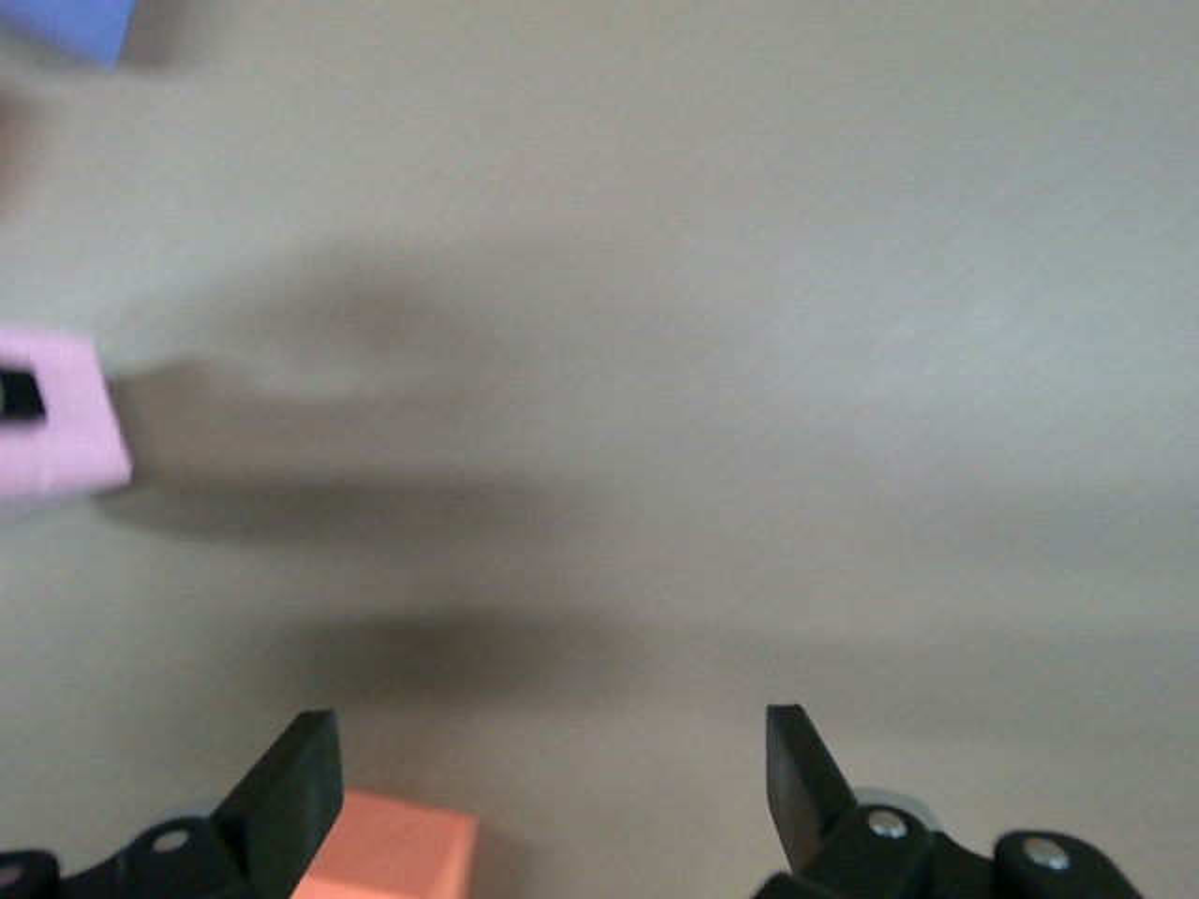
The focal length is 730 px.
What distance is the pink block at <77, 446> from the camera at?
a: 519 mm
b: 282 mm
b: 282 mm
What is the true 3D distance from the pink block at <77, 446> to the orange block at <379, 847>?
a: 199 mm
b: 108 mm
a: 199 mm
